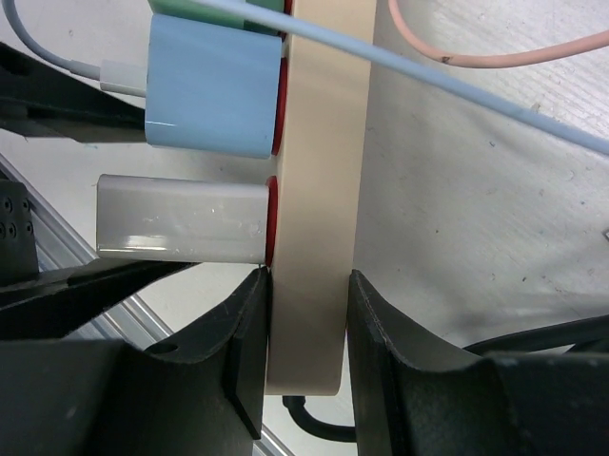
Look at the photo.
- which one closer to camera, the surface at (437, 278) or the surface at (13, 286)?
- The surface at (13, 286).
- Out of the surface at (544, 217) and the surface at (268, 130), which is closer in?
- The surface at (268, 130).
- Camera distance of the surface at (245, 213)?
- 0.129m.
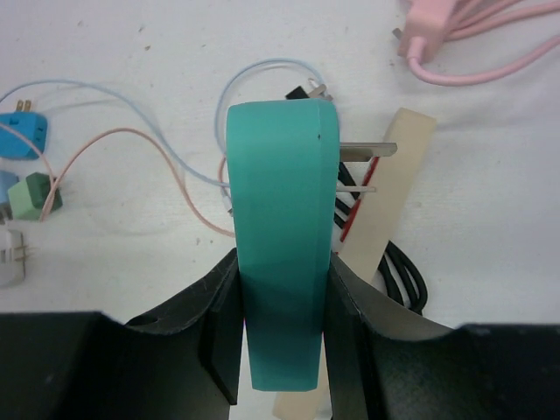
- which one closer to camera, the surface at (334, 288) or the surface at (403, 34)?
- The surface at (334, 288).
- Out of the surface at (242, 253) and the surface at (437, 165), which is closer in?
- The surface at (242, 253).
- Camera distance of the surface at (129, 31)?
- 0.399m.
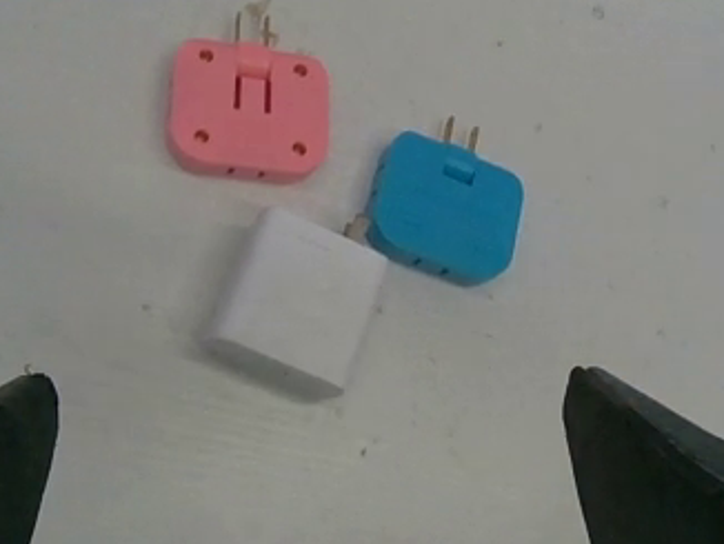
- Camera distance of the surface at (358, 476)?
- 0.340m.
